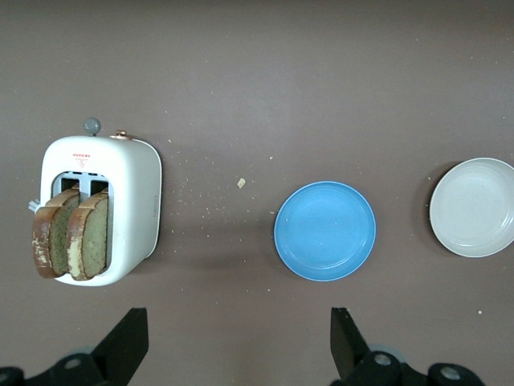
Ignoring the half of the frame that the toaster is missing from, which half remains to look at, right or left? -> Left.
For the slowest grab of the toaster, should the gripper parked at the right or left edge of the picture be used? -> Right.
